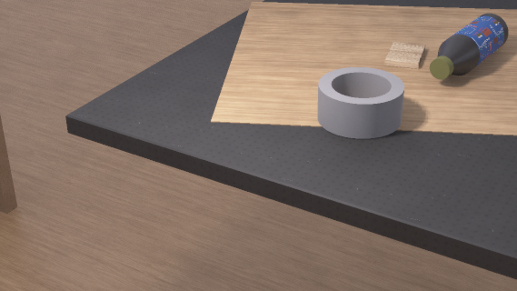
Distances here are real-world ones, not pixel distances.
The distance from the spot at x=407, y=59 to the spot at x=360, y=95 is 15 cm.
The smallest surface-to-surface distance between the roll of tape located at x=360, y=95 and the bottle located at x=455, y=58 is 9 cm.
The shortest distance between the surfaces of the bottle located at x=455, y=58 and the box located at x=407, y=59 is 3 cm.
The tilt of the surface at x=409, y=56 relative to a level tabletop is 0 degrees.
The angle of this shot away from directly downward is 60 degrees.
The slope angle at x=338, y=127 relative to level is 90 degrees.
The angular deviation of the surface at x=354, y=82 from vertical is 0 degrees.
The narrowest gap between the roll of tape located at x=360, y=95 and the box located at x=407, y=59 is 12 cm.
